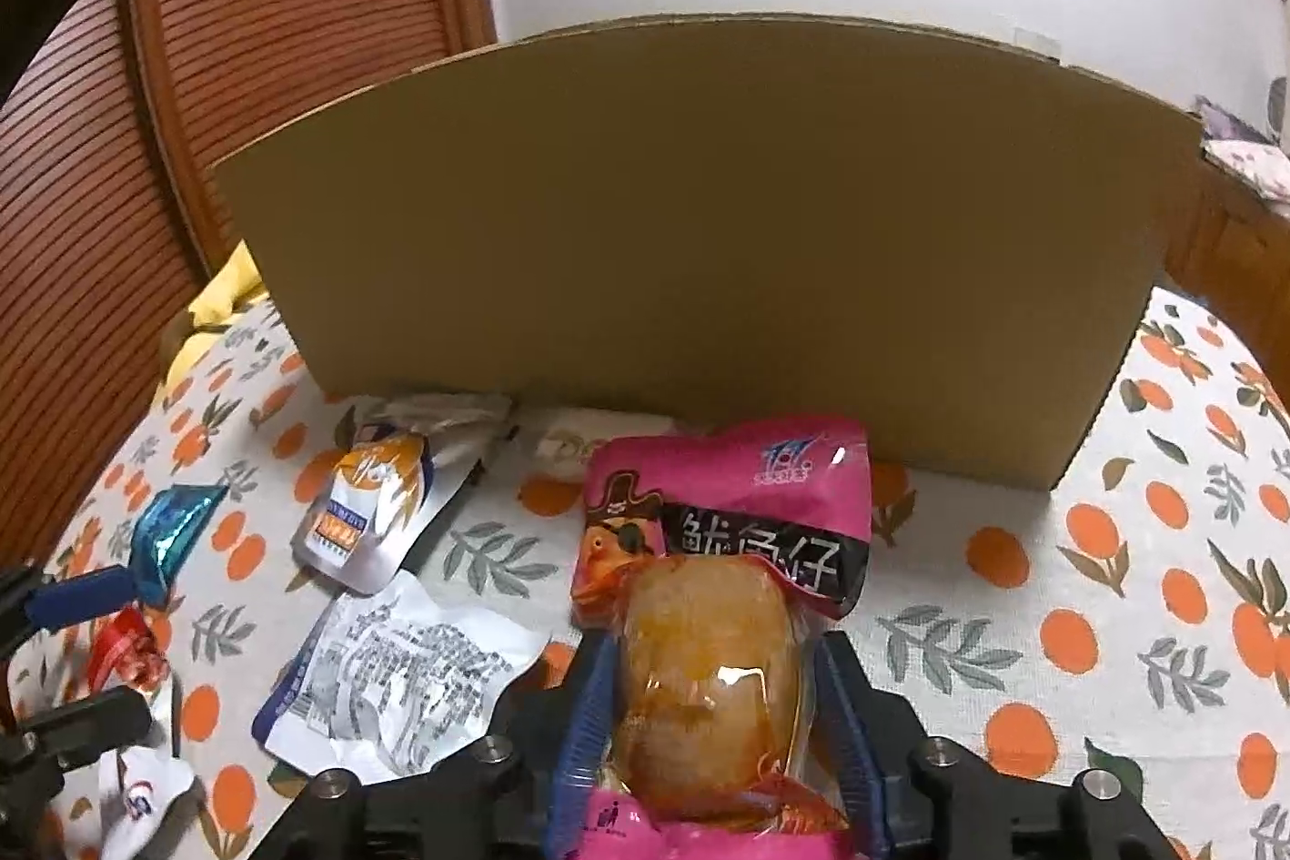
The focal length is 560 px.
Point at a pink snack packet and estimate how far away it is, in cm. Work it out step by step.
Position in the image: (781, 489)
Endpoints: (585, 524), (870, 515)
Span in pixels = √((870 − 585)² + (524 − 515)²) = 285 px
True span ≈ 6.6 cm
Distance = focal length × true span ÷ span in pixels = 560 × 6.6 ÷ 285 = 13.0 cm
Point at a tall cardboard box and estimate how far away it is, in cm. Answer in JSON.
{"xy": [907, 229], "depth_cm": 10.5}
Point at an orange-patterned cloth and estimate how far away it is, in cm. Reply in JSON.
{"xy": [1164, 620], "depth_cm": 12.3}
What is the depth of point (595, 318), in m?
0.147
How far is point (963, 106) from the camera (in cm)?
7.9
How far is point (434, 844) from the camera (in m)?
0.054
